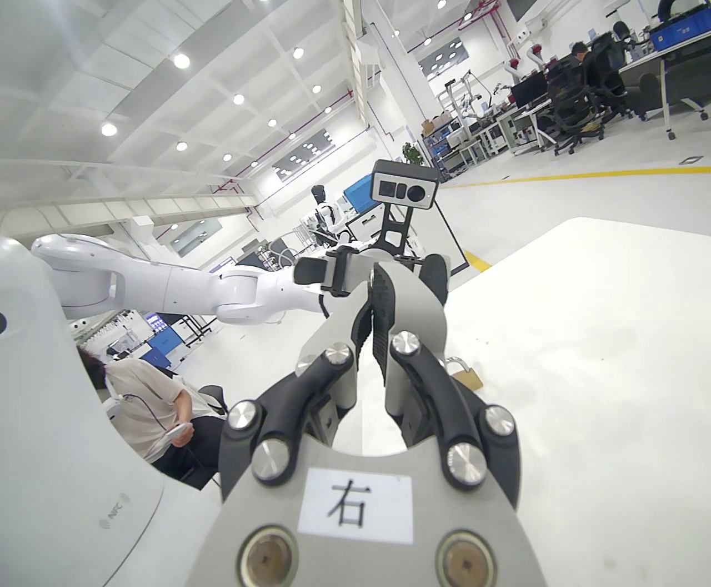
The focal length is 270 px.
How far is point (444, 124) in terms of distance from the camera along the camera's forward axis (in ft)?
16.463

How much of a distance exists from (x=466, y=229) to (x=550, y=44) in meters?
4.329

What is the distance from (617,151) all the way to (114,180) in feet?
21.909

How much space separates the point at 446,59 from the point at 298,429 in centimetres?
742.0

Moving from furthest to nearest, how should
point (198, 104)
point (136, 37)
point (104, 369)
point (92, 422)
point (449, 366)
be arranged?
point (198, 104) → point (136, 37) → point (104, 369) → point (449, 366) → point (92, 422)

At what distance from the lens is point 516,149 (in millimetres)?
4404

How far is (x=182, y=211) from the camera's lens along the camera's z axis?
213.55 inches

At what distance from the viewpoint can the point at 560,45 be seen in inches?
161.77

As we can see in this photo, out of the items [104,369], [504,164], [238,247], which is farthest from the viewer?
[238,247]

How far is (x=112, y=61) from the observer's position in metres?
2.460

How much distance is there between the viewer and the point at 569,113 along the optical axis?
10.490ft

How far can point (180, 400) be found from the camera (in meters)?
1.140

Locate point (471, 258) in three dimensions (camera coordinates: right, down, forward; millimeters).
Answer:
(1036, -225, 2410)

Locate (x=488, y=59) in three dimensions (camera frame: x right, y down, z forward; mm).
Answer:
(2734, -4695, 5308)

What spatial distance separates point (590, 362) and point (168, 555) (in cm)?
53.5

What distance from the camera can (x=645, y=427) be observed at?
0.715 feet

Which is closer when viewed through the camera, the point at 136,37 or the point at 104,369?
the point at 104,369

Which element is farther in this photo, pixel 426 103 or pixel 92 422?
pixel 426 103

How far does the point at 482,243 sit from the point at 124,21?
403.7 centimetres

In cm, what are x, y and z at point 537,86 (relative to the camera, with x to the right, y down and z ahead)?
(240.3, -264.1, 338.8)

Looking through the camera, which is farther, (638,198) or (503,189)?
(503,189)

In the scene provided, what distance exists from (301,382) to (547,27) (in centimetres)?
697.3

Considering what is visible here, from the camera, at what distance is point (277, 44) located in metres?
3.561
